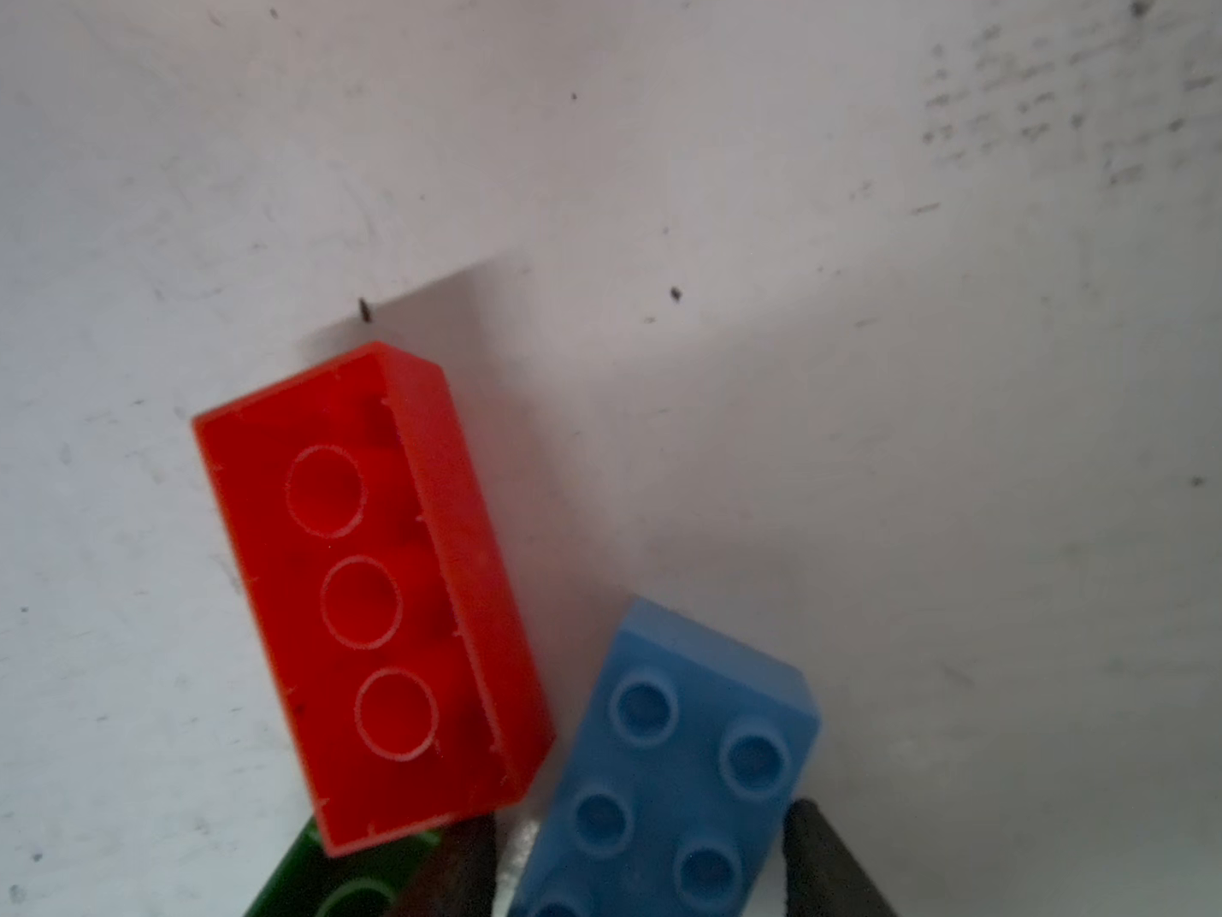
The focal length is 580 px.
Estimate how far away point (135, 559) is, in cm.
11.1
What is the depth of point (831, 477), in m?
0.096
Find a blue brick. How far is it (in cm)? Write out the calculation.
Location: (698, 731)
Edge pixels: (553, 806), (750, 885)
Span in pixels = √((750 − 553)² + (885 − 806)²) = 212 px
True span ≈ 2.9 cm
Distance = focal length × true span / span in pixels = 580 × 2.9 / 212 = 7.9 cm
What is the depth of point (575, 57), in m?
0.097
